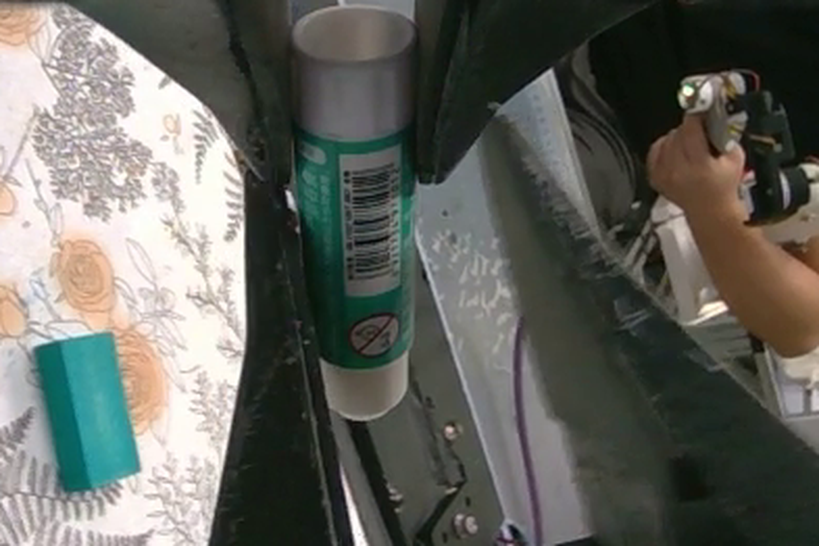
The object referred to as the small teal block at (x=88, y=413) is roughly 51 mm long.
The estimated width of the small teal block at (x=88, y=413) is 27 mm.
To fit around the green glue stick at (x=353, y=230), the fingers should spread 18 mm.
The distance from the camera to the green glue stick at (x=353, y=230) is 141 mm.
